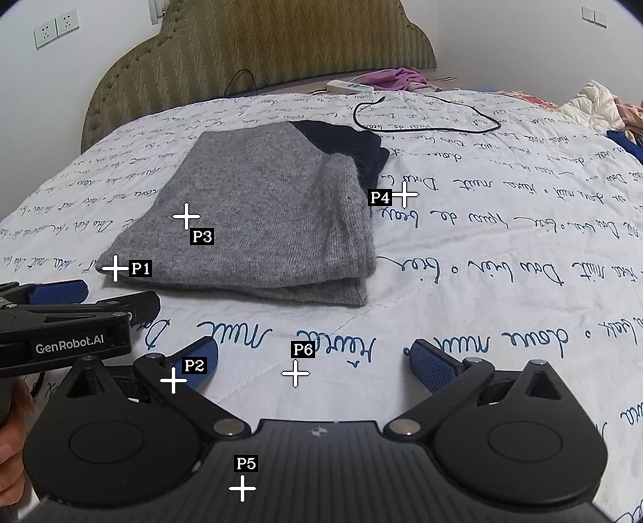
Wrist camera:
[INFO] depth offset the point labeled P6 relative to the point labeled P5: 10.9 cm
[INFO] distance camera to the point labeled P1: 18.3 cm
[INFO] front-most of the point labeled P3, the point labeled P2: The point labeled P2
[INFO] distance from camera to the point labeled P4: 26.7 cm
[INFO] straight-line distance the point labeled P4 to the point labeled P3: 19.3 cm
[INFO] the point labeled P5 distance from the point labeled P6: 11.1 cm
